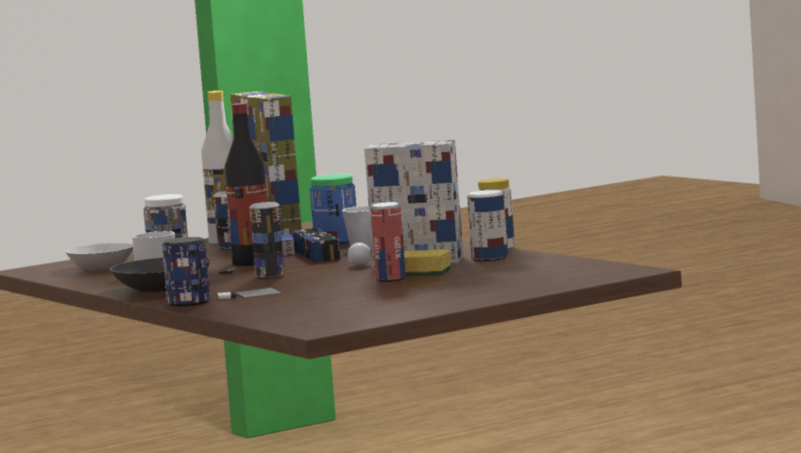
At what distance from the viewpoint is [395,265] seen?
14.458ft

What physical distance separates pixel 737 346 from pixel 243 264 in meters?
2.658

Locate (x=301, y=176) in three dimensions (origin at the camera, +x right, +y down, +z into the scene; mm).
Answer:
(-249, -127, 6385)

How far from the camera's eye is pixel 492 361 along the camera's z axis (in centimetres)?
711.6

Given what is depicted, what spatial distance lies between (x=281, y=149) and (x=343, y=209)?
0.654 ft

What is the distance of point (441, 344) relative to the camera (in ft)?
24.384

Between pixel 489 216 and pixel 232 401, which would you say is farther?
pixel 232 401

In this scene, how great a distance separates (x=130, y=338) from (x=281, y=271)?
11.333 ft

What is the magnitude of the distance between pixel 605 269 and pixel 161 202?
934 millimetres

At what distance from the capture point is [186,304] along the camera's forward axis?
169.82 inches

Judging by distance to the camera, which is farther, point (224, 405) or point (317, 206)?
point (224, 405)

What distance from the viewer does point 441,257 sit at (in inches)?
175.11

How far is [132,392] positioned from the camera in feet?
23.196

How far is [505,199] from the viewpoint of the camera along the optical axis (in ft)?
15.275

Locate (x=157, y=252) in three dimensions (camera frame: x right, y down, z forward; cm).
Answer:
(-44.8, 4.8, 466.2)

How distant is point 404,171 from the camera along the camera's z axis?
14.974ft

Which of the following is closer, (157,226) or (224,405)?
(157,226)

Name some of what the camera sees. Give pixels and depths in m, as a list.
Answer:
- jar (332, 203): 4.901 m
- bottle (243, 186): 4.706 m
